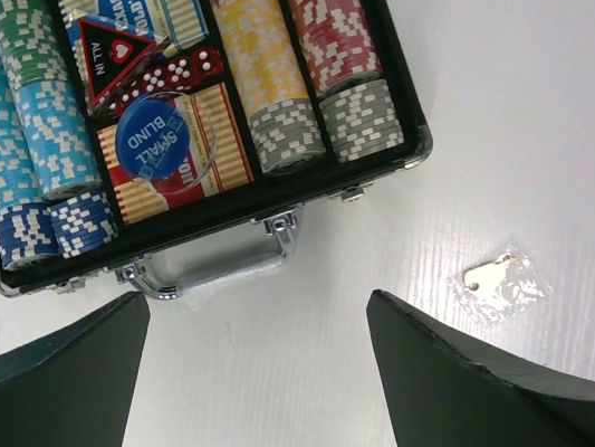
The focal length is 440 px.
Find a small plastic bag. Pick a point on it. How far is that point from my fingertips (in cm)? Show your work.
Where the fingertips would meet: at (255, 302), depth ≈ 14.9 cm
Small plastic bag: at (498, 288), depth ≈ 27.1 cm
Ahead = object depth − fingertip depth = 27.1 − 14.9 = 12.2 cm
Right of the fingertips ≈ 15.1 cm
Down from the fingertips ≈ 0.6 cm
Straight-line distance = √(ahead² + right² + down²) = √(12.2² + 15.1² + 0.6²) = 19.4 cm
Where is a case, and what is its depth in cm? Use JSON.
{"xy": [270, 200], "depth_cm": 26.0}
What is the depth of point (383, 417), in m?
0.289
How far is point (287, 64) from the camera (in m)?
0.247
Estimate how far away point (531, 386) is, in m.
0.071
